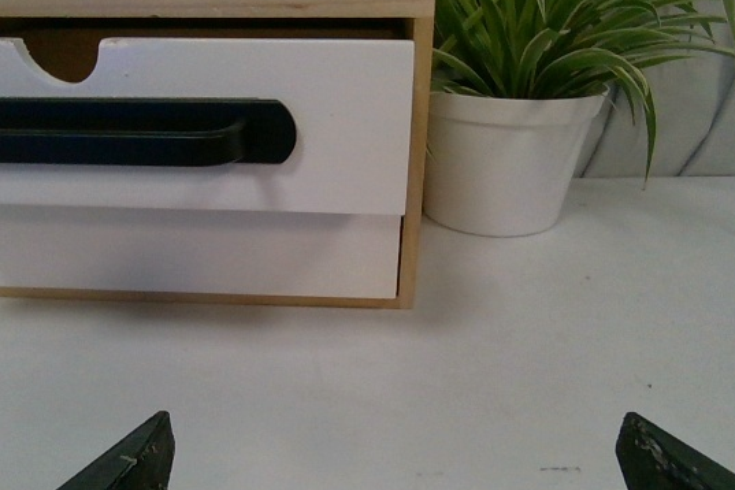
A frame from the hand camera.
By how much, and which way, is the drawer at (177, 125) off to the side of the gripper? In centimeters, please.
8.3 left
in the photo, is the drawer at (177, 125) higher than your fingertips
yes
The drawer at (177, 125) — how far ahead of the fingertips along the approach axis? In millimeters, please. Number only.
179
